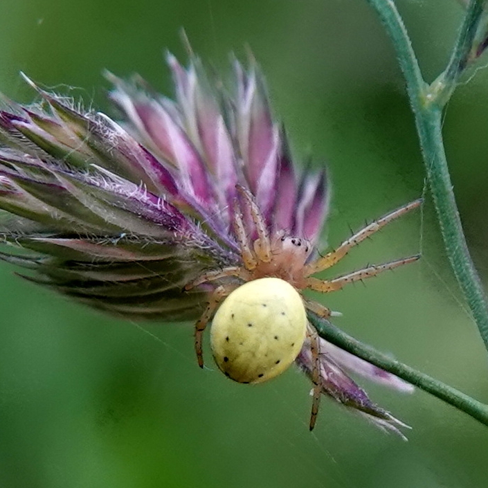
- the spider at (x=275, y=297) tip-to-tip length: 0.4 in
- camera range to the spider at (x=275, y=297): 1.9 in
